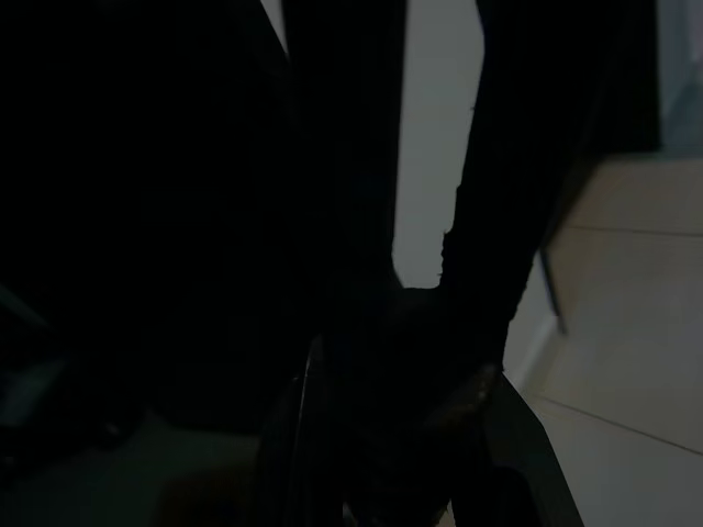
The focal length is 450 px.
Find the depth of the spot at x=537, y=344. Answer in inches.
Roughly 35.7 in from the viewpoint.
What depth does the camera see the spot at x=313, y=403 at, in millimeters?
Roughly 74 mm.
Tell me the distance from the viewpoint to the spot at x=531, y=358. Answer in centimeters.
That's 90.3 cm.
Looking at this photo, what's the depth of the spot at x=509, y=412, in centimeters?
The depth is 7.2 cm.
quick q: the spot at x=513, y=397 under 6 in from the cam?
Yep
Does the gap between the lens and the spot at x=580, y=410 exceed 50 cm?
Yep
